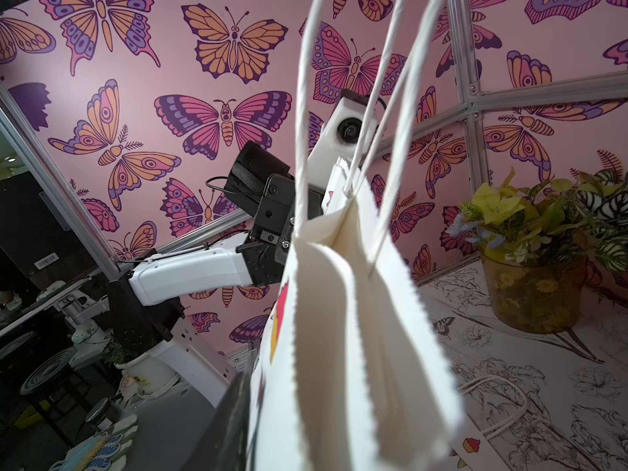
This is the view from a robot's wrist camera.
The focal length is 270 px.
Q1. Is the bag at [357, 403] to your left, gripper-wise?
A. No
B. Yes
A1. A

